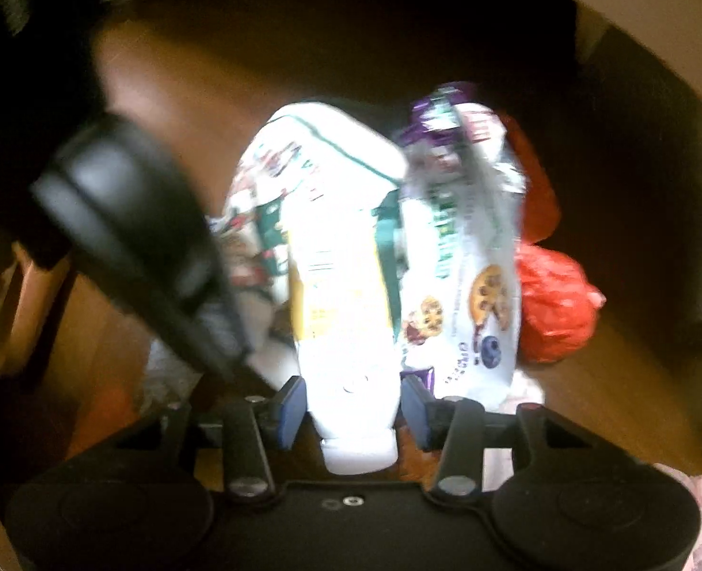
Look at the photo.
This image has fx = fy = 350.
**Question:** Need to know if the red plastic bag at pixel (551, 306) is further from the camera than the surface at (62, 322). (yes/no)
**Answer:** no

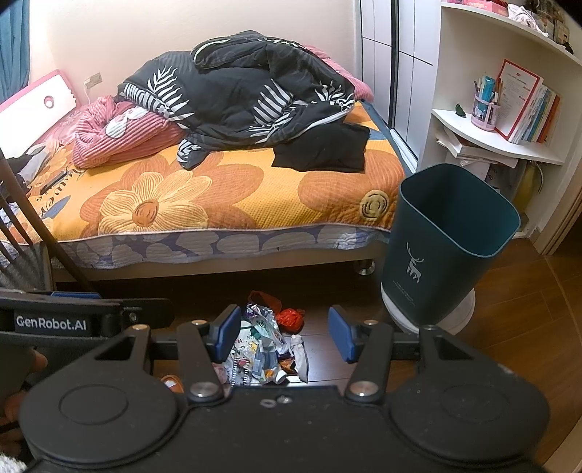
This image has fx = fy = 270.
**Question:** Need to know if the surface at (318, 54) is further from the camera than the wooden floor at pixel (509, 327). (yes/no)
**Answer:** yes

